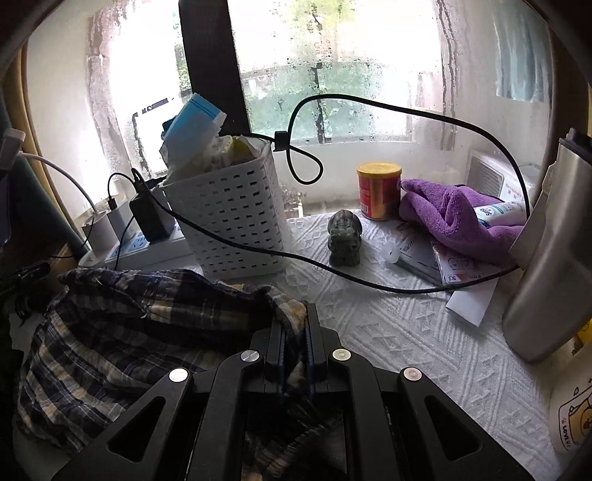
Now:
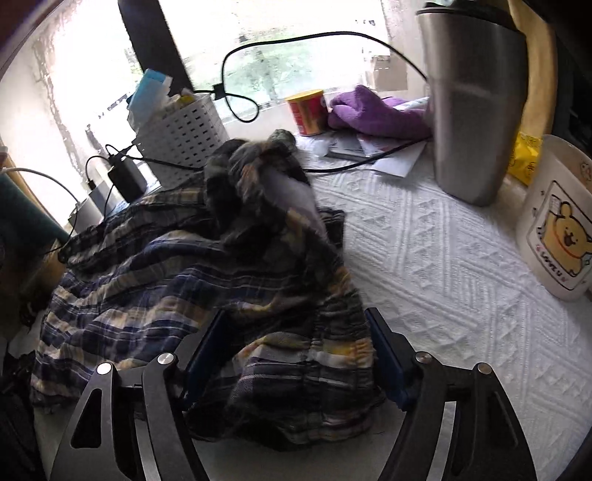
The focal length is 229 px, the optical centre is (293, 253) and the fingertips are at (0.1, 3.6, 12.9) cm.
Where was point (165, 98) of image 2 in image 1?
[213, 141]
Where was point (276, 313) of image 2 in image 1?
out of view
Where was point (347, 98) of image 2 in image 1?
[430, 191]
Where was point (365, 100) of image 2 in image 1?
[461, 216]
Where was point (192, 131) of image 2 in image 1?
[242, 199]
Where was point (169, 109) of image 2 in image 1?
[216, 160]
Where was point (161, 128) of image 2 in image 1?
[200, 183]
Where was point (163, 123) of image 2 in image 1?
[205, 178]
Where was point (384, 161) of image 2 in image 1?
[460, 296]
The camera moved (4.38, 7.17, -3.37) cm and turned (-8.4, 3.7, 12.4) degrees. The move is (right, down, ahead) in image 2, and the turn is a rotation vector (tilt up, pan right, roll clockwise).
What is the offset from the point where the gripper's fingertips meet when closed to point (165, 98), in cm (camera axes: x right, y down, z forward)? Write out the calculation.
Same point in image 1: (213, 141)
Lens distortion: too large to triangulate
Depth by eye ≈ 17.5 cm
Right of the camera ≈ -13.8 cm
Down from the camera ≈ -16.7 cm
From the fingertips = (right, down, depth) - fingertips = (-13.8, -16.7, 17.5) - (0.1, 3.6, 12.9) = (-13.9, -20.3, 4.6) cm
Between the fingers? no
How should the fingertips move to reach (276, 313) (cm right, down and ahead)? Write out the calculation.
Same point in image 1: out of view, so can't triangulate
Depth by eye ≈ 10.6 cm
Right of the camera = (x - centre x) · depth / focal length = (276 - 293) · 10.6 / 229 = -0.8 cm
Down from the camera = (y - centre y) · depth / focal length = (313 - 253) · 10.6 / 229 = 2.8 cm
From the fingertips = (right, down, depth) - fingertips = (-0.8, 2.8, 10.6) - (0.1, 3.6, 12.9) = (-0.9, -0.8, -2.3) cm
Between the fingers? maybe
